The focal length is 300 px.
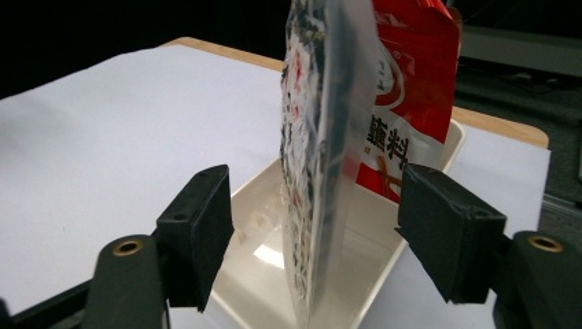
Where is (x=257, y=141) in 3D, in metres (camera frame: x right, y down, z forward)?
(-0.044, -0.032, 0.399)

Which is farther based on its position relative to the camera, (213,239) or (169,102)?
(169,102)

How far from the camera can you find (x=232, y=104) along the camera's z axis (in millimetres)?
474

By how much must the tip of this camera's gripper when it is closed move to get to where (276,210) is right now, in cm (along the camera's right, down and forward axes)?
(-2.3, 3.8, 19.2)

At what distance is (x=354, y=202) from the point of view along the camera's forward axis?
0.26 metres

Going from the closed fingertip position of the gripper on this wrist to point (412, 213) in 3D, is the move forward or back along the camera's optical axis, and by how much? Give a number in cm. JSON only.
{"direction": "back", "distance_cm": 2.0}

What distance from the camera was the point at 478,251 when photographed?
0.228ft

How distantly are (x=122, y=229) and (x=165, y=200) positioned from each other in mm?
50

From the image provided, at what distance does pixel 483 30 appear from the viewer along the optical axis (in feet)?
4.66

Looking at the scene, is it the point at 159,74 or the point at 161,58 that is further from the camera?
the point at 161,58

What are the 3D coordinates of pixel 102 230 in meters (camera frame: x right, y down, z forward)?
(-0.192, 0.067, 0.303)

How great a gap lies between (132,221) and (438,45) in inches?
12.29

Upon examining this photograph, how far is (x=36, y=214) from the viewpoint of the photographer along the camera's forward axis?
1.059 ft

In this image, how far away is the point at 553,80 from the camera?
1650mm

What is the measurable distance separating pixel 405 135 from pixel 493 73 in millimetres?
2052

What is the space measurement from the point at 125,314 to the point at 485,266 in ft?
0.25

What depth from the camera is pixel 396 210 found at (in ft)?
0.76

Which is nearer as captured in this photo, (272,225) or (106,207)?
(272,225)

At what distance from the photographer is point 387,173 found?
0.782 ft

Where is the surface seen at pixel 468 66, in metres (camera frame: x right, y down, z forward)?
(1.117, -0.621, 1.849)

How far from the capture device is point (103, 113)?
0.47m

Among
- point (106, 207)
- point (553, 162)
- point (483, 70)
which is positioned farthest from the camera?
point (483, 70)

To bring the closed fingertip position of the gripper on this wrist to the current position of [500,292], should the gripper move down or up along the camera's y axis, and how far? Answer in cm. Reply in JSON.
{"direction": "down", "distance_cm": 2.1}

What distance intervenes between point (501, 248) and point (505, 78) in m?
2.19

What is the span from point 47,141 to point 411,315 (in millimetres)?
500

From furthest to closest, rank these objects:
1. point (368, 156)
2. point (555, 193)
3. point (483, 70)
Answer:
point (483, 70), point (555, 193), point (368, 156)

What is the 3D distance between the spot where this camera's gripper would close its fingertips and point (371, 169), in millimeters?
156
